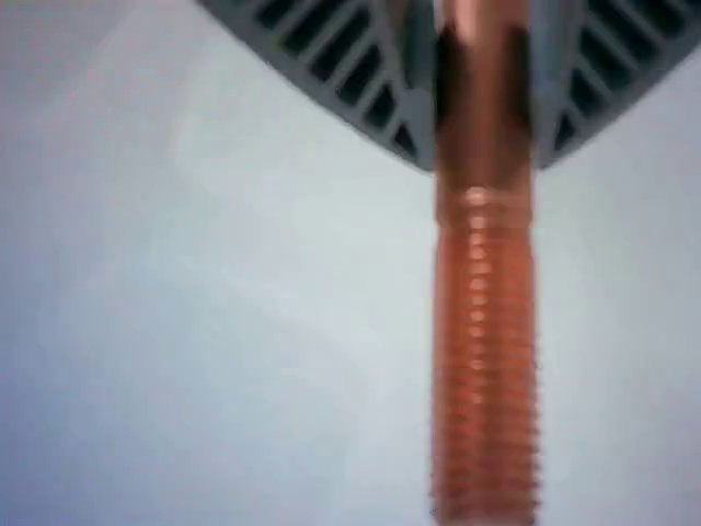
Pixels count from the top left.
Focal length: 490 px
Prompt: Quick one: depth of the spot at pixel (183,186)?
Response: About 20.1 cm.

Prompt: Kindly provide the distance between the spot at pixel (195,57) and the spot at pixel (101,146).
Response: About 5.8 cm.

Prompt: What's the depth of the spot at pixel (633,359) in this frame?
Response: About 18.4 cm.

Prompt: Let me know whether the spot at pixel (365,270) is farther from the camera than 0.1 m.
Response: Yes.

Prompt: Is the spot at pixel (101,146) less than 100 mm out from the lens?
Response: No.

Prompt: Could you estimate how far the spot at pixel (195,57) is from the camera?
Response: About 18.0 cm.

